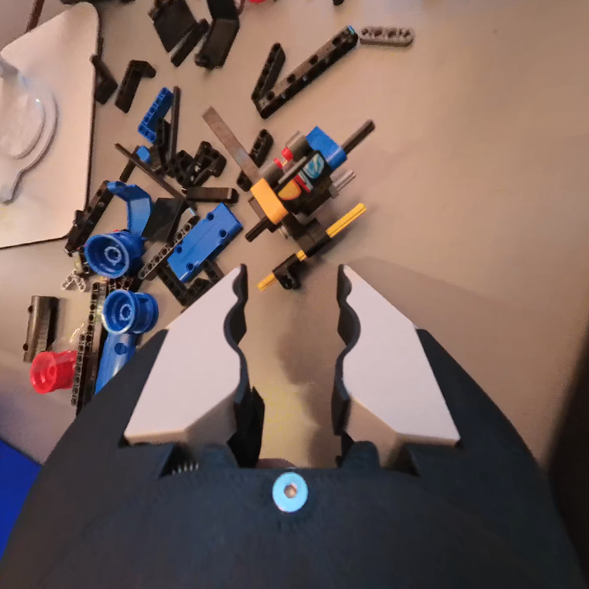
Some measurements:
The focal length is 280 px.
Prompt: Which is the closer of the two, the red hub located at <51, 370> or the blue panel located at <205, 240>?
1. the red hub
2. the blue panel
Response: 2. the blue panel

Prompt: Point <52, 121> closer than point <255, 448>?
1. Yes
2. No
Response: 2. No

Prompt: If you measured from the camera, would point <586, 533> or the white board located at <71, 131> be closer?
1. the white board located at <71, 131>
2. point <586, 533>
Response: 2. point <586, 533>

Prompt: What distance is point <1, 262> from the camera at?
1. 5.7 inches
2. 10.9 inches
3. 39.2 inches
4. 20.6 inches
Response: 2. 10.9 inches

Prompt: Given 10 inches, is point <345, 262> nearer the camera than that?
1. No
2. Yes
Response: 2. Yes

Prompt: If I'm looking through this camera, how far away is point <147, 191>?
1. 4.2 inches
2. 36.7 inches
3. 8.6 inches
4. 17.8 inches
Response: 3. 8.6 inches

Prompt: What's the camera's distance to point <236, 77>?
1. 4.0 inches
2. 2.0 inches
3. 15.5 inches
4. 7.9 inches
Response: 4. 7.9 inches

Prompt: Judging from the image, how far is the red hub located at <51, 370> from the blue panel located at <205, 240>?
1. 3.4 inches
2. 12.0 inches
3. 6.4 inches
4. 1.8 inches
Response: 3. 6.4 inches

